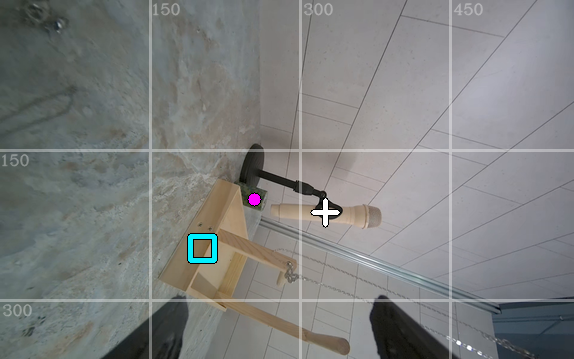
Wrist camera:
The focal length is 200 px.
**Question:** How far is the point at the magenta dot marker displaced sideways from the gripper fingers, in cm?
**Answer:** Left by 4.4 cm

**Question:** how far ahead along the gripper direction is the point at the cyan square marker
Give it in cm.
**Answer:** 12.8 cm

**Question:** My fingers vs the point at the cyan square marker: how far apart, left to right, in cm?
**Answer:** Left by 9.3 cm

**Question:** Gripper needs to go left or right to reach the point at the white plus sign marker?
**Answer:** Right

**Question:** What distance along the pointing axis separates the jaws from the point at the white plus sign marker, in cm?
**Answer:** 28.4 cm

